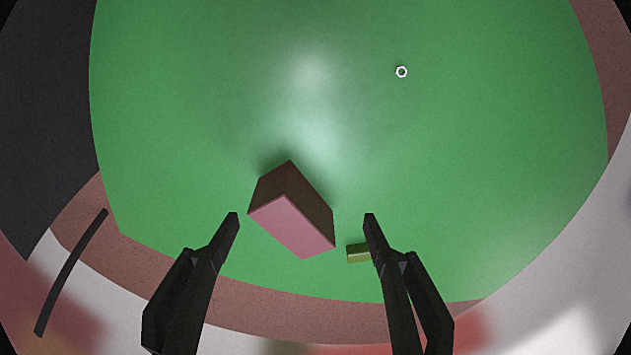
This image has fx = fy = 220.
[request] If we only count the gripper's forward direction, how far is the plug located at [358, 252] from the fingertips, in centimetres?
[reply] 7.1
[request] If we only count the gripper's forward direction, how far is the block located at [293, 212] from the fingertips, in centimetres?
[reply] 1.0
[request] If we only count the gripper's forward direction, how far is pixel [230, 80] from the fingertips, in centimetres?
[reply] 4.6
